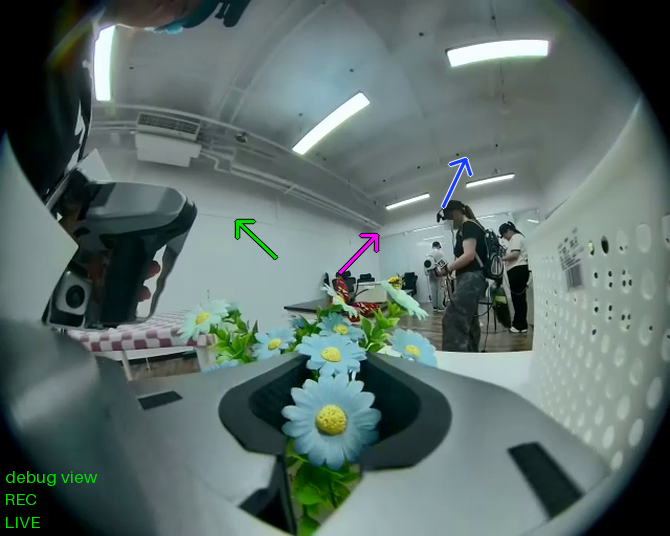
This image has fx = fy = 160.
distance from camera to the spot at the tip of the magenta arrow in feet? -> 18.9ft
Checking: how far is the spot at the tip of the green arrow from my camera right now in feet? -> 7.9ft
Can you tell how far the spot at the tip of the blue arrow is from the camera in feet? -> 9.1ft
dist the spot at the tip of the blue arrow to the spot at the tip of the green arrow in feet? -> 17.7ft
